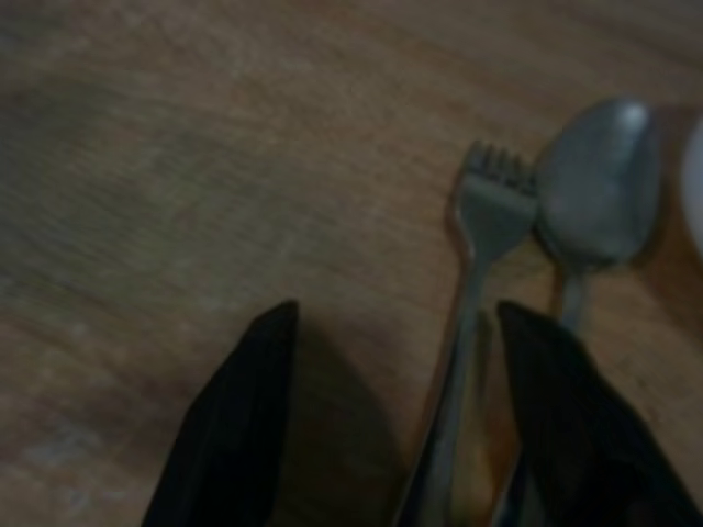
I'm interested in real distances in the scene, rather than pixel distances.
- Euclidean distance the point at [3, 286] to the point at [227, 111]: 0.074 meters.
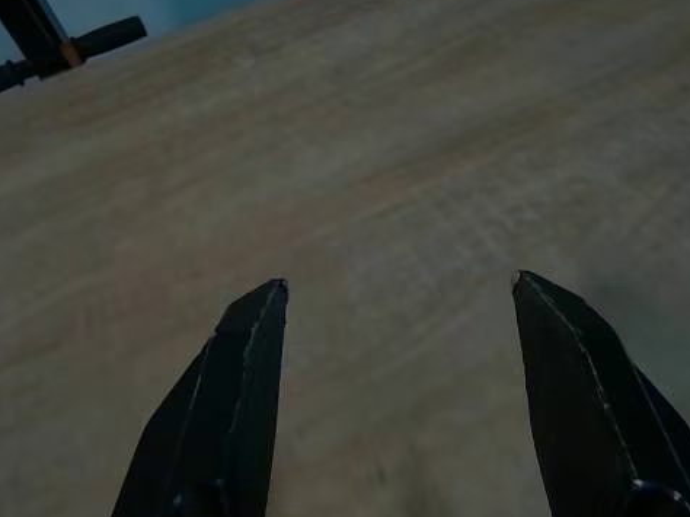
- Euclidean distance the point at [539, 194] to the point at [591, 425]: 0.218 meters.
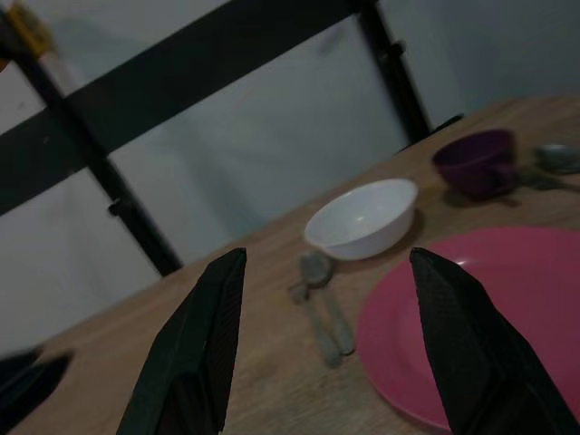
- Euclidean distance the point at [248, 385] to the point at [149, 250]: 0.811 meters.
